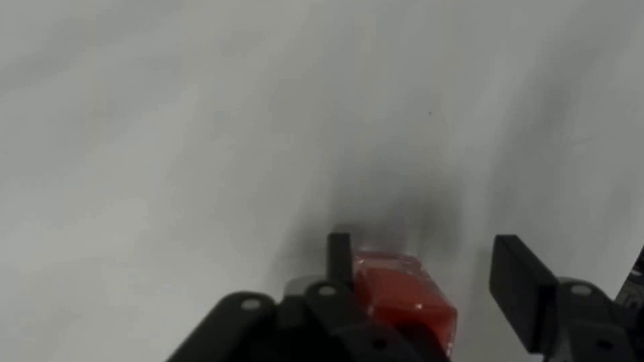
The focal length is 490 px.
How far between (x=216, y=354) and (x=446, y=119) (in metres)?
0.116

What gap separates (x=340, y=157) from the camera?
176 millimetres

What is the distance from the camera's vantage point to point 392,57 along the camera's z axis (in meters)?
0.170

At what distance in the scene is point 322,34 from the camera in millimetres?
167

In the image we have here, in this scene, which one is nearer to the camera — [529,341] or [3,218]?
[529,341]

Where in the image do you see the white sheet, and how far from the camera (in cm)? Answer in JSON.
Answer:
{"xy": [138, 138], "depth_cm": 17.1}

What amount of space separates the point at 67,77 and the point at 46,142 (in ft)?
0.077

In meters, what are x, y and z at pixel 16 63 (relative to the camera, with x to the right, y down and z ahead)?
(-0.099, -0.038, 0.164)

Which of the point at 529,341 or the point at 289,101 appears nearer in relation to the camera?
the point at 529,341

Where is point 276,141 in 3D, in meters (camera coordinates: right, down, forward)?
(-0.016, -0.014, 0.173)

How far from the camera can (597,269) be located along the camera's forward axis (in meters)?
0.192

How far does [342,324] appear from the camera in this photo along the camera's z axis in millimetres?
106

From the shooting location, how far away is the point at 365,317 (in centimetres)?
11.1

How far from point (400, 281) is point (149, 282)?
0.300 feet

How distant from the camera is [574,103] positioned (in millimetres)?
177

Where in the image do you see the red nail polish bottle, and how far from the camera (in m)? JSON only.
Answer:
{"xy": [404, 296], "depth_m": 0.144}

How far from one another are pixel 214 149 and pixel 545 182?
0.398 ft

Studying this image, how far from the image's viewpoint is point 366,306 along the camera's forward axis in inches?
5.63
